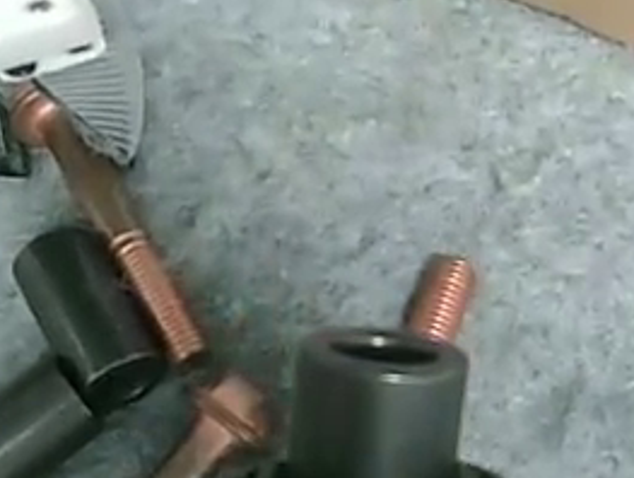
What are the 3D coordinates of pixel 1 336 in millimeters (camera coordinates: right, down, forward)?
(-64, 20, 227)

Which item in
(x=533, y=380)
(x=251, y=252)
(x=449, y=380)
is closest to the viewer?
(x=449, y=380)

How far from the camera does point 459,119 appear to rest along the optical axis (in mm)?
239

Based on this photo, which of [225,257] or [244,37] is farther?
[244,37]

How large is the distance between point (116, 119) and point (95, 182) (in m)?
0.01

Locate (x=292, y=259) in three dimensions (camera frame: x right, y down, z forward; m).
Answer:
(-0.005, 0.004, 0.228)

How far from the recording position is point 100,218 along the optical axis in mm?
226

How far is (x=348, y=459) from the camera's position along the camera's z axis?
11.8 cm

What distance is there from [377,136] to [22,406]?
0.09m

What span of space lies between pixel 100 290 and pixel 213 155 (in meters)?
0.04

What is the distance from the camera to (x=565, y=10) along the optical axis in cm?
24.5

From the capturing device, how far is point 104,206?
0.744 ft

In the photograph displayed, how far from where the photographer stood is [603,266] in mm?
218

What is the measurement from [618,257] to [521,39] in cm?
5.9

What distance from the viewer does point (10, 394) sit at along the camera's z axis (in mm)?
207

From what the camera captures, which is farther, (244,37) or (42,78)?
(244,37)

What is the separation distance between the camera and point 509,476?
0.655ft

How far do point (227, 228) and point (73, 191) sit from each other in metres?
0.03

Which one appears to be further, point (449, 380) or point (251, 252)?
point (251, 252)

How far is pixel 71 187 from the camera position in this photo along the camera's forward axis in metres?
0.23

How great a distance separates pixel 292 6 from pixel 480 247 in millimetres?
77

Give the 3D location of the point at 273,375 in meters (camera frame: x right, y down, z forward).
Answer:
(-0.009, 0.027, 0.216)

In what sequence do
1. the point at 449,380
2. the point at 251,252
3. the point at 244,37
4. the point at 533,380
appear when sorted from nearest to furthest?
the point at 449,380, the point at 533,380, the point at 251,252, the point at 244,37
